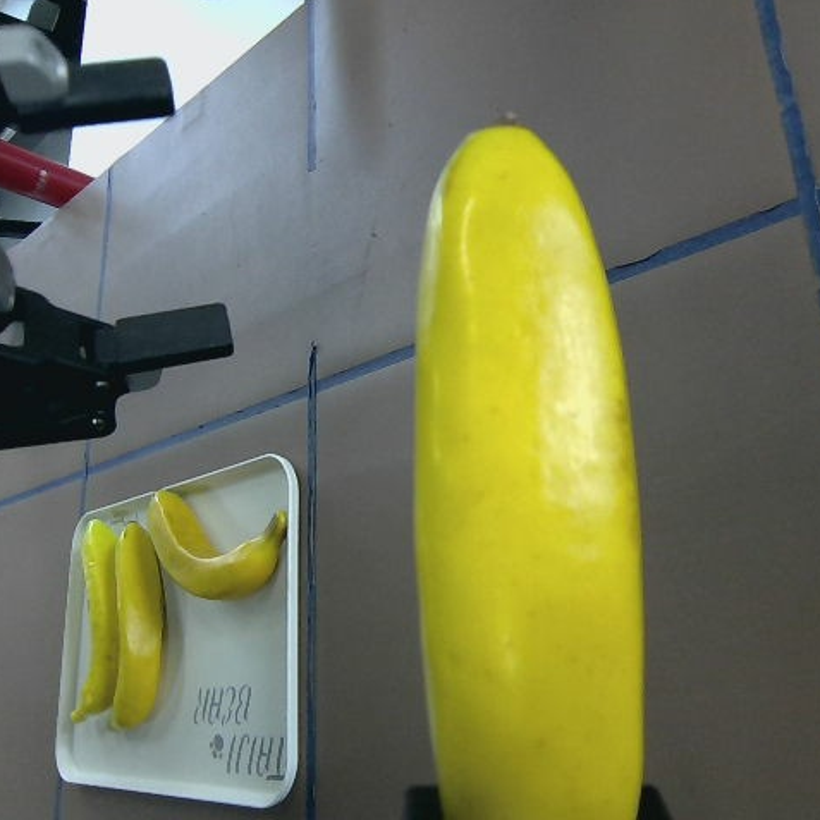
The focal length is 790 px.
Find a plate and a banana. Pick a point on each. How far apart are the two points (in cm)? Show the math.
Plate: at (219, 738), depth ≈ 64.9 cm
Banana: at (528, 509), depth ≈ 11.5 cm
Gap across the image ≈ 33.0 cm
Depth gap = 64.9 − 11.5 = 53.4 cm
Total distance = √(gap across the image² + depth gap²) = √(33.0² + 53.4²) = 62.8 cm
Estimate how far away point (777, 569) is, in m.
0.387
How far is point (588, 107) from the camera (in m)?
0.519
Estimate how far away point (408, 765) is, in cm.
51.5
